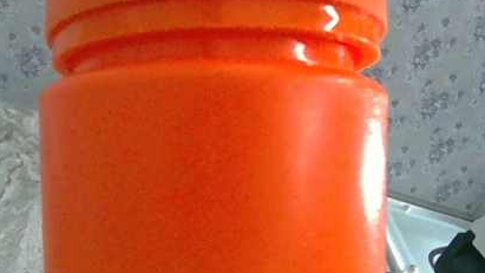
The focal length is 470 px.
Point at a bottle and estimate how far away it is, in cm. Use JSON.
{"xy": [209, 176], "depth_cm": 4.9}
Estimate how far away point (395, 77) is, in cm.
67.3
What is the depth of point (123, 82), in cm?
5.0
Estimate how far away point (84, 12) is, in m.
0.053
